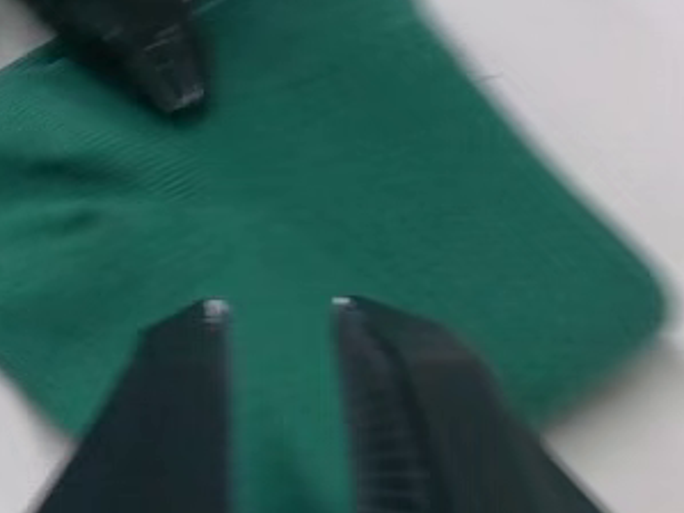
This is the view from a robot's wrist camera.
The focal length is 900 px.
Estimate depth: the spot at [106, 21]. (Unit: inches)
Roughly 6.1 inches.
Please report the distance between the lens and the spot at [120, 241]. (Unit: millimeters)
That's 144 millimeters.
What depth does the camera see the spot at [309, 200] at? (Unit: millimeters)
The camera is 156 millimeters from the spot at [309, 200].
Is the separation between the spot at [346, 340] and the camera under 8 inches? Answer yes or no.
yes
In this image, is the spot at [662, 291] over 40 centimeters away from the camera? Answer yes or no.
no
